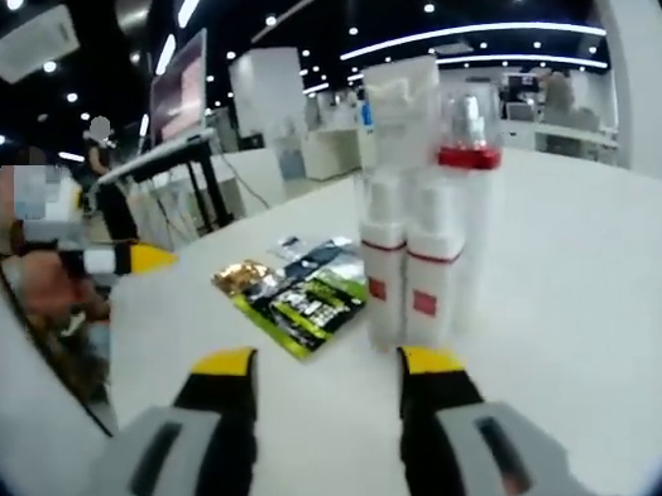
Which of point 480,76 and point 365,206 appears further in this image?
point 480,76

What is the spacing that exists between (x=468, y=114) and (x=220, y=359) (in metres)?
0.174

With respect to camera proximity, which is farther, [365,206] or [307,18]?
[307,18]

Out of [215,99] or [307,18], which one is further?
[215,99]

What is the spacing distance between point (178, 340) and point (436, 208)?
248 mm

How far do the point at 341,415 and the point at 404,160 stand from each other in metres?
0.168

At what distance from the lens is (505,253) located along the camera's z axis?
0.253 metres

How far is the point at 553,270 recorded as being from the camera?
0.672ft

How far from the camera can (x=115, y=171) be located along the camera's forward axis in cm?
33.6

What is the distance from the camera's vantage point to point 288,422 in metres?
0.140

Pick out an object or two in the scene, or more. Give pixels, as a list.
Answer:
- table (581, 298)

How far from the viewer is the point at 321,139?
3304 millimetres

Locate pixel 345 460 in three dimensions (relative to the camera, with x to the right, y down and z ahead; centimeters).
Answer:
(0.8, 11.9, 11.3)

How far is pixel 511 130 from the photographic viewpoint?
160.1 cm

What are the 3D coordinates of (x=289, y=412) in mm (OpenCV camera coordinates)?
(-26, 107, 147)

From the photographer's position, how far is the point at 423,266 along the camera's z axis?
5.17 inches

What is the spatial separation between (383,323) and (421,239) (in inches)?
2.81

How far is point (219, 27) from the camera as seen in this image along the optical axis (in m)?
2.509
